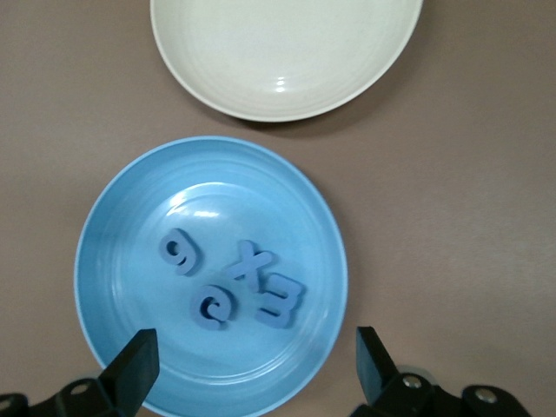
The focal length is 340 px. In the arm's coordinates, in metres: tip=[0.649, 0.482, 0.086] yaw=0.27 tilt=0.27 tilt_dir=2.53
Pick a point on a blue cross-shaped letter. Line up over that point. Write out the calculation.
Blue cross-shaped letter: at (248, 267)
Going straight down, the gripper lands at: (282, 303)
Offset right in the image ≈ -0.026 m
Offset up in the image ≈ 0.026 m
Image right, in the arm's axes = (cos(yaw), sin(yaw)) = (cos(0.27), sin(0.27)) = (0.964, 0.267)
Image up, in the arm's axes = (-sin(yaw), cos(yaw)) = (-0.267, 0.964)
Move = offset right × image right + offset up × image up = -0.026 × (0.964, 0.267) + 0.026 × (-0.267, 0.964) = (-0.032, 0.018) m
Target = tip + move = (0.649, 0.482) + (-0.032, 0.018) = (0.617, 0.500) m
Length of the move = √((-0.032)² + 0.018²) = 0.037 m
Already lined up (within 0.02 m)? 0.037 ≥ 0.02, so no
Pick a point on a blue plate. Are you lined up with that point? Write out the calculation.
Blue plate: at (211, 247)
Going straight down, the gripper lands at: (282, 303)
Offset right in the image ≈ -0.055 m
Offset up in the image ≈ 0.040 m
Image right, in the arm's axes = (cos(yaw), sin(yaw)) = (cos(0.27), sin(0.27)) = (0.964, 0.267)
Image up, in the arm's axes = (-sin(yaw), cos(yaw)) = (-0.267, 0.964)
Move = offset right × image right + offset up × image up = -0.055 × (0.964, 0.267) + 0.040 × (-0.267, 0.964) = (-0.064, 0.024) m
Target = tip + move = (0.649, 0.482) + (-0.064, 0.024) = (0.585, 0.506) m
Length of the move = √((-0.064)² + 0.024²) = 0.068 m
Lined up (within 0.02 m)? 0.068 ≥ 0.02, so no
